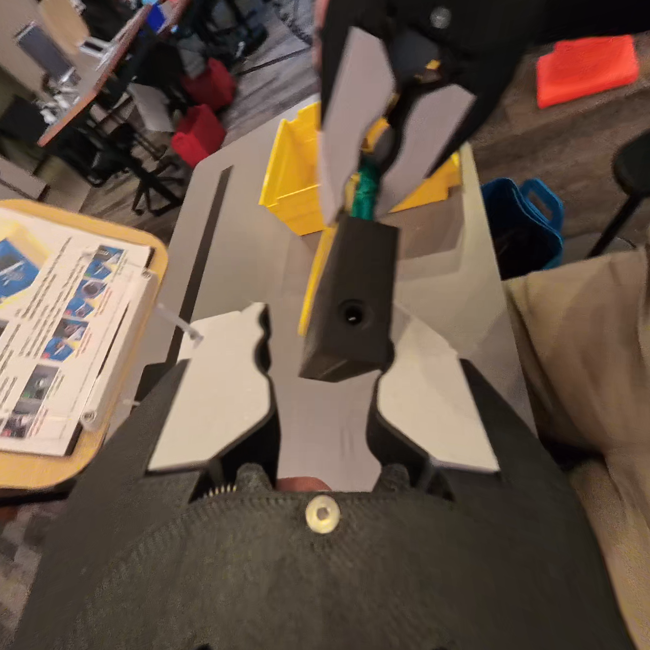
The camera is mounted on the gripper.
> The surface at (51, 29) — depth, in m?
Roughly 1.713 m.
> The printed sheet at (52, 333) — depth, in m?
Roughly 0.340 m.
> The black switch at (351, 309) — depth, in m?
Roughly 0.093 m.
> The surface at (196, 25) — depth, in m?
Roughly 3.056 m.
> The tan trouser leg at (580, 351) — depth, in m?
Roughly 0.288 m.
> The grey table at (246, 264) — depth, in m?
Roughly 0.577 m.
